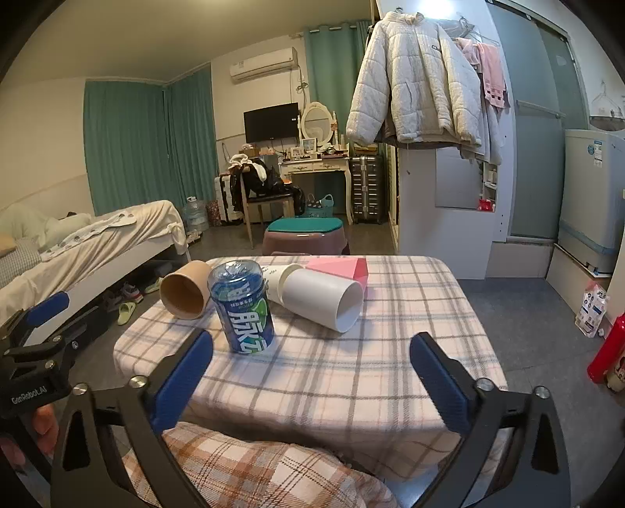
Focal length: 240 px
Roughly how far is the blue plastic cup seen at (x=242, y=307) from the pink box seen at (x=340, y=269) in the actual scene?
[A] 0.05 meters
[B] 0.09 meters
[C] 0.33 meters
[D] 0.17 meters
D
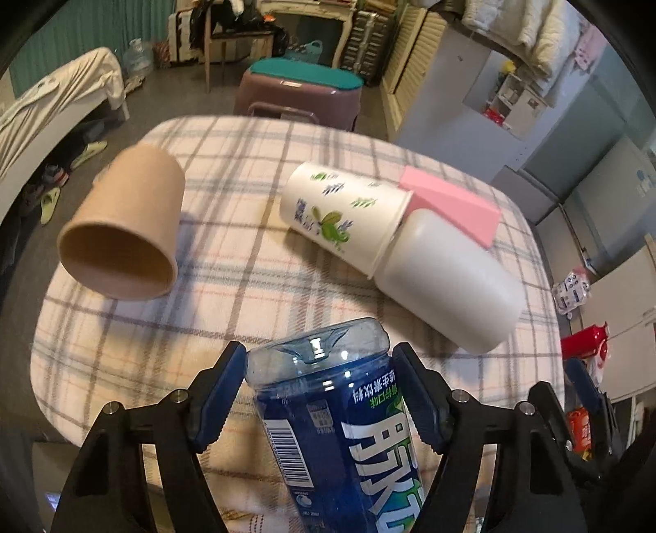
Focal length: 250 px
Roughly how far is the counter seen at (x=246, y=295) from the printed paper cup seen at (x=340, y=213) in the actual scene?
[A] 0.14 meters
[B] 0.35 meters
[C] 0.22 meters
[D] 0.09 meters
D
